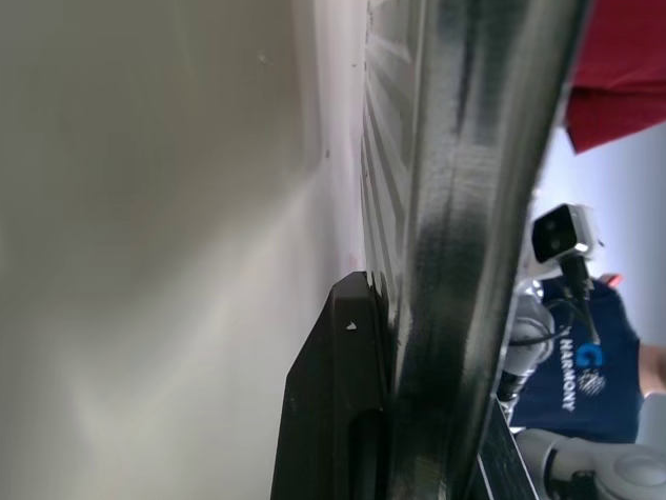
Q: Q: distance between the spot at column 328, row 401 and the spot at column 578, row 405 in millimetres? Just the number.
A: 1066
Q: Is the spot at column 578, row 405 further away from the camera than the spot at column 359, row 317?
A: yes
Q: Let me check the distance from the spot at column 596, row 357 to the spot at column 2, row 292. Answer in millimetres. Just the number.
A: 1098
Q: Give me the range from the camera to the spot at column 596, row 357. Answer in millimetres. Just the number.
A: 922
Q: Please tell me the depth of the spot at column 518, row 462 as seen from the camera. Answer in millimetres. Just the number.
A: 62
